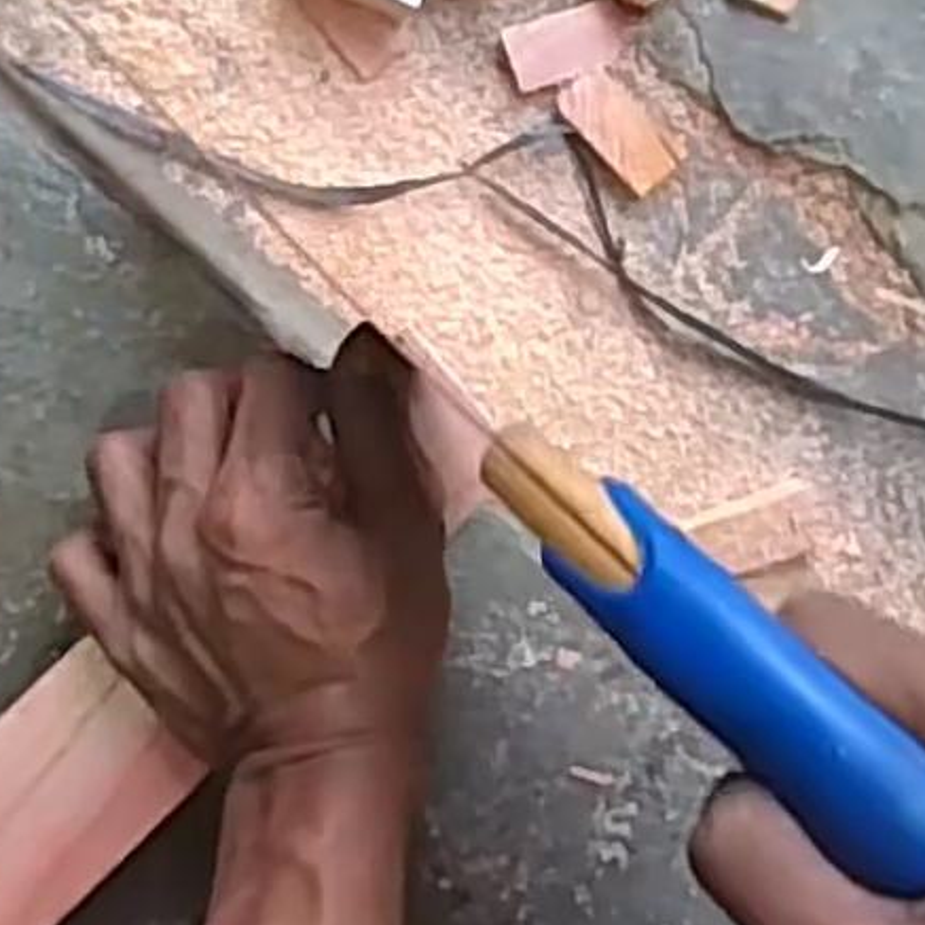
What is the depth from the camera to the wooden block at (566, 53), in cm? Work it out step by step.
Opposite edges: (507, 64), (633, 22)
Physical size parallel to the image plane ≈ 5.7 cm
Size in pixels = √((633 − 507)² + (64 − 22)²) = 133 px
Focal length ≈ 1490 px
Distance = focal length × physical size / size in pixels = 1490 × 5.7 / 133 = 63.9 cm
